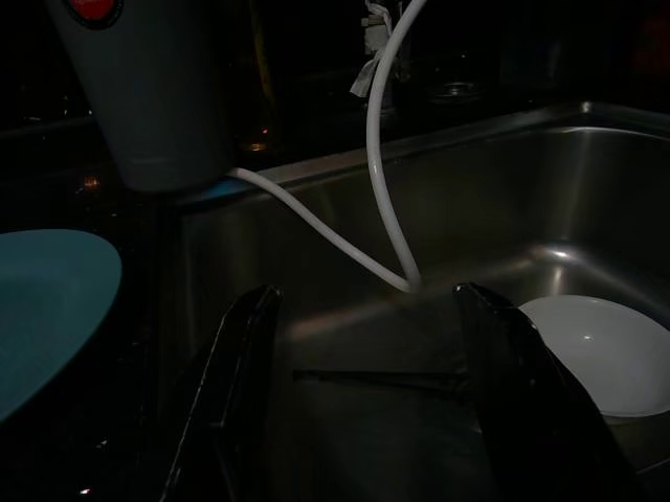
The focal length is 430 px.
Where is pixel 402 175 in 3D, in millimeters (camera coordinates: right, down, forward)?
(71, -83, 466)

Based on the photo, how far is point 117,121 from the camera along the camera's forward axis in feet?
1.14

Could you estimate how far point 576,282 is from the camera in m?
0.53

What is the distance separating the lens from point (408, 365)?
47.2cm

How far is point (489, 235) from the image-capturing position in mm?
543

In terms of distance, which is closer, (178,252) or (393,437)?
(178,252)

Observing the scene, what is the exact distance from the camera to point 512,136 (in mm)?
495

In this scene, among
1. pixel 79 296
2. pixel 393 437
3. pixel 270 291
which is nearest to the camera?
pixel 270 291

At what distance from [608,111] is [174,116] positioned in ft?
1.61

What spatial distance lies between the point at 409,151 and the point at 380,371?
0.798ft

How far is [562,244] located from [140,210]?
501 mm

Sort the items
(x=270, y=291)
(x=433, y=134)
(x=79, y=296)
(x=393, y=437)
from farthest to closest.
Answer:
1. (x=433, y=134)
2. (x=393, y=437)
3. (x=79, y=296)
4. (x=270, y=291)

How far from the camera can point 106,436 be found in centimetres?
16.7

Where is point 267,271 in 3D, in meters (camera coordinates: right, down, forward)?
(-0.074, 0.022, 0.453)

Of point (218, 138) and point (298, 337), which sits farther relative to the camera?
point (298, 337)

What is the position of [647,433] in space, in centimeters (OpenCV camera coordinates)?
(27.7, 16.3, 37.8)

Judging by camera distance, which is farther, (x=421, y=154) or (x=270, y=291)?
(x=421, y=154)

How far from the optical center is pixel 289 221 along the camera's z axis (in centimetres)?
44.3

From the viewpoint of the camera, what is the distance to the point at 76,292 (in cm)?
24.0

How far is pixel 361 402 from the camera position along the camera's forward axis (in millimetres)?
436

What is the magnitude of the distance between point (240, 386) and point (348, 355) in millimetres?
423

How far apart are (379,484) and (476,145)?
36.4 cm

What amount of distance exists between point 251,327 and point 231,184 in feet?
1.20
